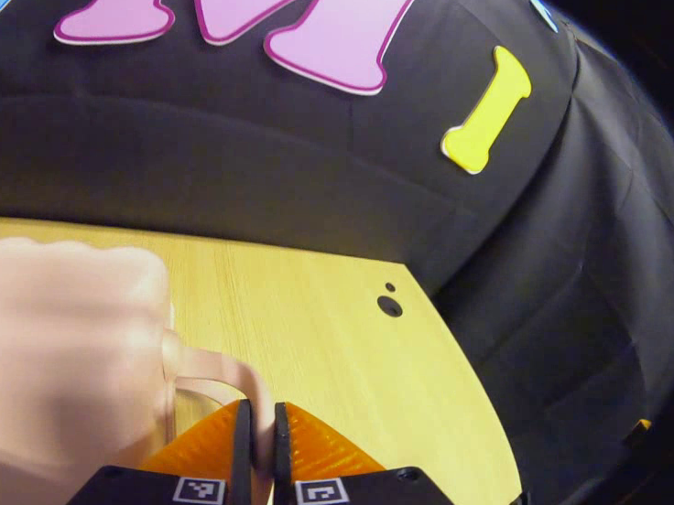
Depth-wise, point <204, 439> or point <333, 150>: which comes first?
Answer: point <204, 439>
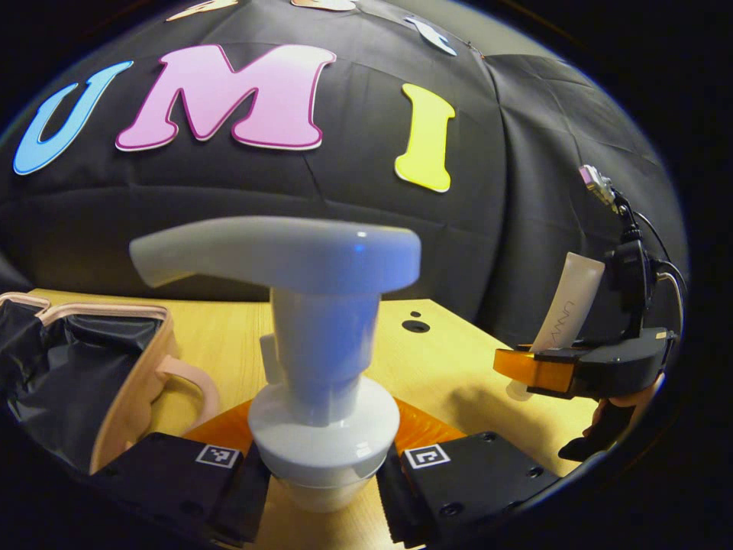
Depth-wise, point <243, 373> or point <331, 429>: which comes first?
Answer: point <331, 429>
